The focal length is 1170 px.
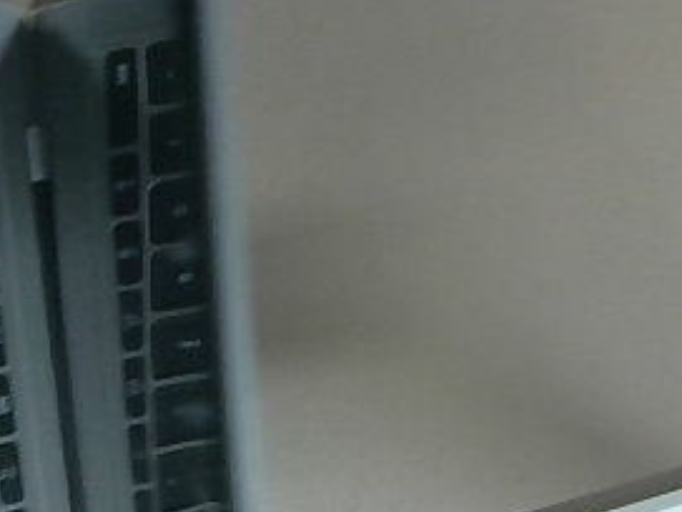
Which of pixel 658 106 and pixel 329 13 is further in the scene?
pixel 658 106

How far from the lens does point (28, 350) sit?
0.324m

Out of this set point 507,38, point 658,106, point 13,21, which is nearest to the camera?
point 13,21

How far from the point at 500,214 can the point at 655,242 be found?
69 millimetres

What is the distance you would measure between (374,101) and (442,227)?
0.048 metres

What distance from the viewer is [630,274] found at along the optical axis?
0.437 metres

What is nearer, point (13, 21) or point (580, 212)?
point (13, 21)

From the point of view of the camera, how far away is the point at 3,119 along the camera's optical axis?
1.062 ft

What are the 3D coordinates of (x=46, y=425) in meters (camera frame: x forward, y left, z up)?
(0.326, 0.084, -0.048)

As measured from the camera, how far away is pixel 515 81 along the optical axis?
0.414 meters

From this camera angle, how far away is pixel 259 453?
1.187ft

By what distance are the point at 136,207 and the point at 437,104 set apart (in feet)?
0.370

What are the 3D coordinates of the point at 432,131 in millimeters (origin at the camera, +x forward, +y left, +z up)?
(397, -30, 41)

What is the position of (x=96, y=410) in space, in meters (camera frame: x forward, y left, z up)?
(0.333, 0.071, -0.045)

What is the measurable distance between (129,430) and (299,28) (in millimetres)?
137

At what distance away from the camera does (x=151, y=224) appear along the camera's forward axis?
34.4 cm

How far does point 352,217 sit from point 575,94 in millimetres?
99

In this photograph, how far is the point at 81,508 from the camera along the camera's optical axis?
330 millimetres

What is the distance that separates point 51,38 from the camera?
13.05 inches

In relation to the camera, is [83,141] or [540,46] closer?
[83,141]

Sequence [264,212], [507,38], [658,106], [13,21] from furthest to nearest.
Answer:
1. [658,106]
2. [507,38]
3. [264,212]
4. [13,21]

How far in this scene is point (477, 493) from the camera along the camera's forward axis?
402 mm

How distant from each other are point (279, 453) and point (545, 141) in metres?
0.145
